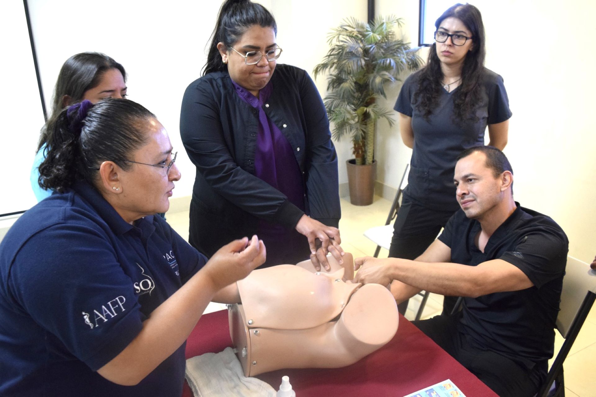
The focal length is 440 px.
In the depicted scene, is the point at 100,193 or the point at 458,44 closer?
the point at 100,193

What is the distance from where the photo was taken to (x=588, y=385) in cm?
217

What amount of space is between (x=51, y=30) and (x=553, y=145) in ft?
13.5

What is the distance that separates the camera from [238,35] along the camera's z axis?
61.4 inches

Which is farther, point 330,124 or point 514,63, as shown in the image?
point 330,124

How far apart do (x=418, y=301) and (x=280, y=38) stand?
295cm

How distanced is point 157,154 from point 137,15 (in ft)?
11.9

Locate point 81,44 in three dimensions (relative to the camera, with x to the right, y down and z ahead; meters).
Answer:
(-1.93, -1.37, 3.89)

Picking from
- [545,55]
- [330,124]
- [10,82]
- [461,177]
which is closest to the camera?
[461,177]

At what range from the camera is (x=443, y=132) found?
2189 mm

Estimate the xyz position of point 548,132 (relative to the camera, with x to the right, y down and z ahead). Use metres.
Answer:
(1.75, -0.46, 3.04)

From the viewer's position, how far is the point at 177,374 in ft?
3.64

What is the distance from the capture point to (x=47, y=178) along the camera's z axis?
37.5 inches

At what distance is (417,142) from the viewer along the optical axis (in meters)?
2.34

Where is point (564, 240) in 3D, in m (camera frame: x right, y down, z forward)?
(0.92, 0.14, 1.51)

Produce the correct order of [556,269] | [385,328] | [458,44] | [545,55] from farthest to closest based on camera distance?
[545,55], [458,44], [556,269], [385,328]

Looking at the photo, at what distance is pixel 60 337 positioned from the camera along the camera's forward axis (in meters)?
0.84

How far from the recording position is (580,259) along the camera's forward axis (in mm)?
2971

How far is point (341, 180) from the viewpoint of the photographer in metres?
5.23

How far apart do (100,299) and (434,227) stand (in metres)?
1.82

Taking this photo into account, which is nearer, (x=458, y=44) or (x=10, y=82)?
(x=458, y=44)

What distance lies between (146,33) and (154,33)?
0.08 m

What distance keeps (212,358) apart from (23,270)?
0.65 m
